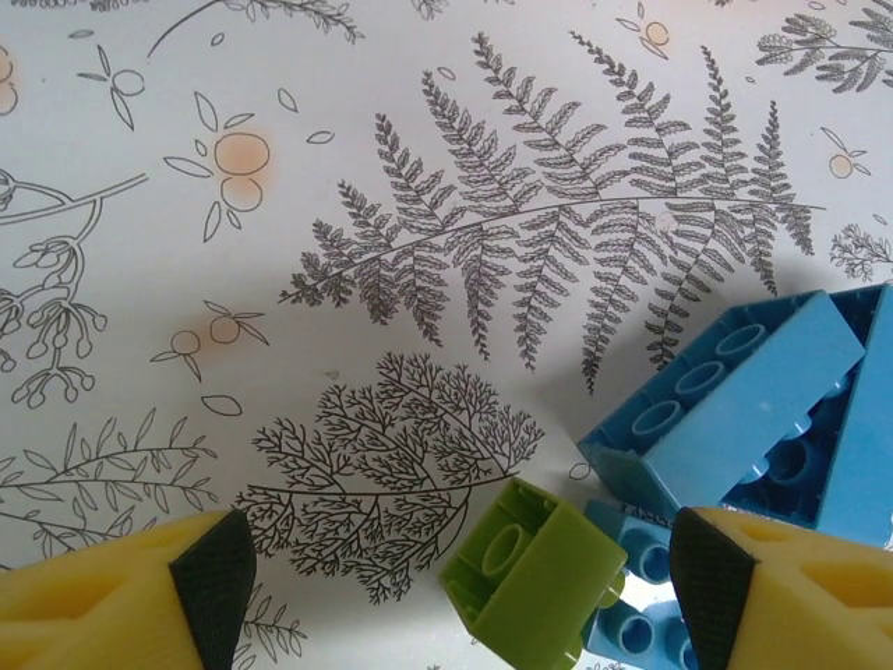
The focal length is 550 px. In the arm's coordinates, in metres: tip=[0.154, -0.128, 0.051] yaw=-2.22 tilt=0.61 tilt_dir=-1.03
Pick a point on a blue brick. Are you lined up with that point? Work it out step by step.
Blue brick: at (695, 433)
Spot straight below the gripper: (418, 494)
Offset right in the picture: about 0.055 m
Offset up in the picture: about 0.015 m
Picture right, in the arm's axes = (cos(yaw), sin(yaw)) = (cos(-2.22), sin(-2.22)) = (-0.605, -0.797)
Picture up, in the arm's axes = (-sin(yaw), cos(yaw)) = (0.797, -0.605)
Move = offset right * picture right + offset up * picture up = 0.055 * (-0.605, -0.797) + 0.015 * (0.797, -0.605) = (-0.021, -0.053) m
Target = tip + move = (0.154, -0.128) + (-0.021, -0.053) = (0.133, -0.181) m
Length of the move = sqrt((-0.021)^2 + (-0.053)^2) = 0.057 m
Lined up (within 0.02 m)? 0.057 >= 0.02, so no
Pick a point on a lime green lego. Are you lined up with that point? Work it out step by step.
Lime green lego: at (535, 568)
Spot straight below the gripper: (418, 494)
Offset right in the picture: about 0.017 m
Offset up in the picture: about -0.010 m
Picture right, in the arm's axes = (cos(yaw), sin(yaw)) = (cos(-2.22), sin(-2.22)) = (-0.605, -0.797)
Picture up, in the arm's axes = (-sin(yaw), cos(yaw)) = (0.797, -0.605)
Move = offset right * picture right + offset up * picture up = 0.017 * (-0.605, -0.797) + (-0.010) * (0.797, -0.605) = (-0.018, -0.007) m
Target = tip + move = (0.154, -0.128) + (-0.018, -0.007) = (0.136, -0.135) m
Length of the move = sqrt((-0.018)^2 + (-0.007)^2) = 0.019 m
Lined up (within 0.02 m)? 0.019 < 0.02, so yes
